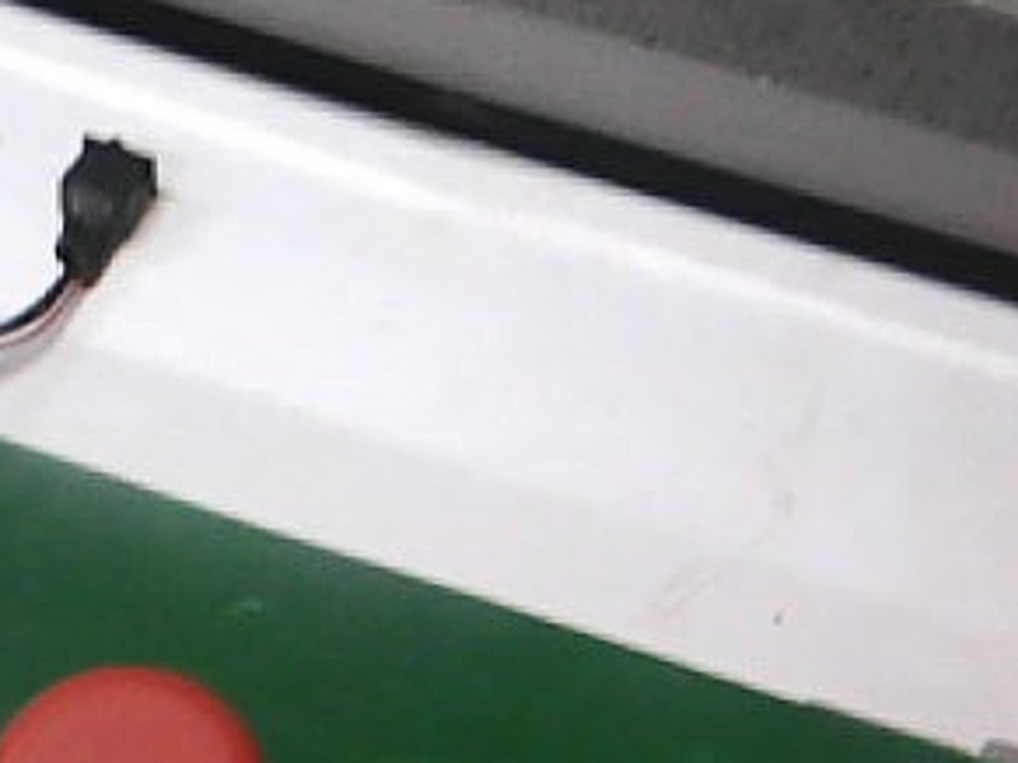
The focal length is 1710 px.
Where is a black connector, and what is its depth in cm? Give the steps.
Location: (113, 183)
Endpoints: (63, 261), (132, 151)
Size in pixels = sqrt((132 - 63)^2 + (261 - 151)^2) = 130 px
True size ≈ 3.5 cm
Distance = focal length * true size / size in pixels = 1710 * 3.5 / 130 = 46.0 cm
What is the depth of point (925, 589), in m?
0.406
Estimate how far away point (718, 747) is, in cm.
31.1
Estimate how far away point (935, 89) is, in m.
0.392
